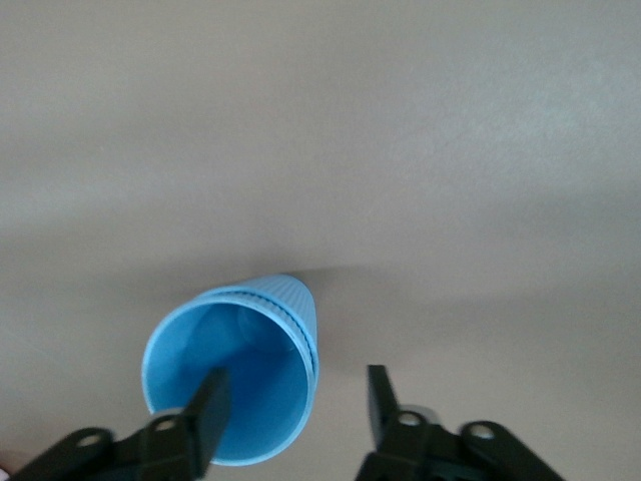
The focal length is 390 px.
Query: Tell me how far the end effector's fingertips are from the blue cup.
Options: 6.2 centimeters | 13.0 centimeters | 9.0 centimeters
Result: 13.0 centimeters
